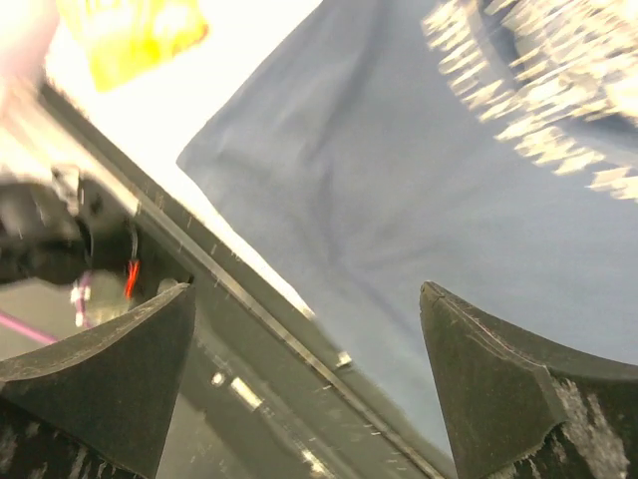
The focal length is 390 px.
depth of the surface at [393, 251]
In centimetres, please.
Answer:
Roughly 33.3 centimetres from the viewpoint.
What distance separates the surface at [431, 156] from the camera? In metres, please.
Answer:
Somewhere near 0.322 metres.
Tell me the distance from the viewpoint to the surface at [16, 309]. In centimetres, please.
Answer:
The depth is 51.7 centimetres.
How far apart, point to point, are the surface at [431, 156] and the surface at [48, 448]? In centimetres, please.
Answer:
I'd say 30.8 centimetres.
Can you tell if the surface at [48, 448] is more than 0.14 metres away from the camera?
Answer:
No
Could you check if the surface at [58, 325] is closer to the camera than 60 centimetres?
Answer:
Yes
